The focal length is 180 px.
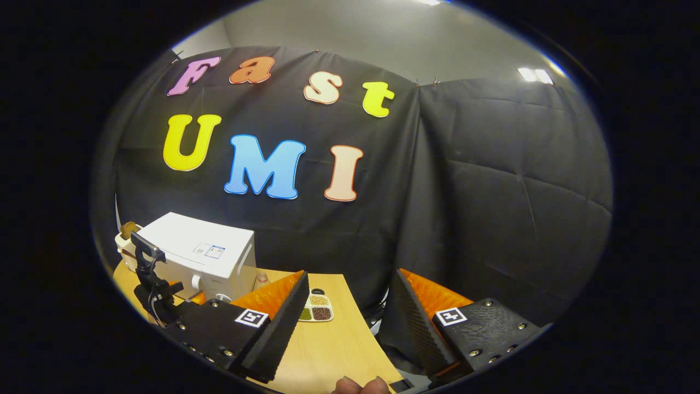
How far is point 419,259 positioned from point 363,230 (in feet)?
1.040

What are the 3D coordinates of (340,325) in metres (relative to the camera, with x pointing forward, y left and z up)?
(0.449, 0.037, -0.477)

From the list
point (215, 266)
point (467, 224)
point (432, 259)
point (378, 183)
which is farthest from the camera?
point (378, 183)

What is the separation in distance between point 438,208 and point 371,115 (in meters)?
0.620

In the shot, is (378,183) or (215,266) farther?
(378,183)

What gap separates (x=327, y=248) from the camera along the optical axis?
795 millimetres

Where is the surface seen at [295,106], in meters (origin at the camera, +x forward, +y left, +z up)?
(0.654, 0.252, 0.482)

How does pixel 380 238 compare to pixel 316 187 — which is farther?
pixel 380 238

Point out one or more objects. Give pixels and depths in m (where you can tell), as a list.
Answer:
- divided dish (315, 309): 0.500 m
- microwave oven (205, 256)

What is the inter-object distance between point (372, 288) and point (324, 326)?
0.538m

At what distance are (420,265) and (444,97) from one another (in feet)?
3.358

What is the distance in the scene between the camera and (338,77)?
709mm

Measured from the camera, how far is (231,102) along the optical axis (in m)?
0.524

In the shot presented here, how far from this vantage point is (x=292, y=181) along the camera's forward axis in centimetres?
70.3

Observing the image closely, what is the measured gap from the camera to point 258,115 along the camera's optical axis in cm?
59.6

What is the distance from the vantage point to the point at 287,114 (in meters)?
0.648

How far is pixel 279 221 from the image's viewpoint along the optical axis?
70.3 cm

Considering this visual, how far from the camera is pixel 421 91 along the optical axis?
0.880 meters
